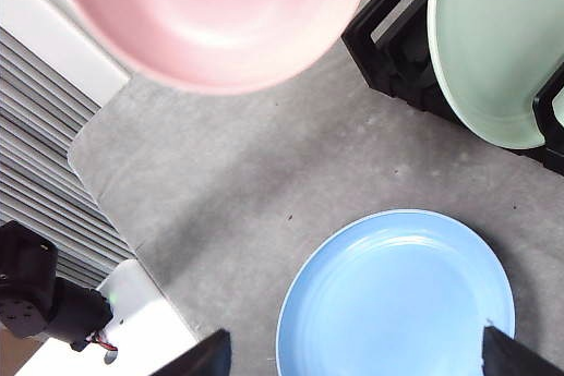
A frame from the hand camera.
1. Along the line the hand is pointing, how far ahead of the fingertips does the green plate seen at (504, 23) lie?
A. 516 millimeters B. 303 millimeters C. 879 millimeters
B
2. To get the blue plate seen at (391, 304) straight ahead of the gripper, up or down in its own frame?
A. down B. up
A
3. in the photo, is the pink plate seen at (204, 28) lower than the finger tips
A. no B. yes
A
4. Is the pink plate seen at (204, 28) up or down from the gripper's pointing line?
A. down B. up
B
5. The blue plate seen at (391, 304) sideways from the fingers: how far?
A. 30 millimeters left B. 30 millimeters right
B
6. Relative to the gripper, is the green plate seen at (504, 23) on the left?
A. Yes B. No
B
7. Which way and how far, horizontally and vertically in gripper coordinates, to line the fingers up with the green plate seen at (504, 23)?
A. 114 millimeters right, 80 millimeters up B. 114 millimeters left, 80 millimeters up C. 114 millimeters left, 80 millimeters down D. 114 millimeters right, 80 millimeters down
A
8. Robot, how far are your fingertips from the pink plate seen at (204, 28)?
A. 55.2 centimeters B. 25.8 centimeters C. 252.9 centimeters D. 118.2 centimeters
B
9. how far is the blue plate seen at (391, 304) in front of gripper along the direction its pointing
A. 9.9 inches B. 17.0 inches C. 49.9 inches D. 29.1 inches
A
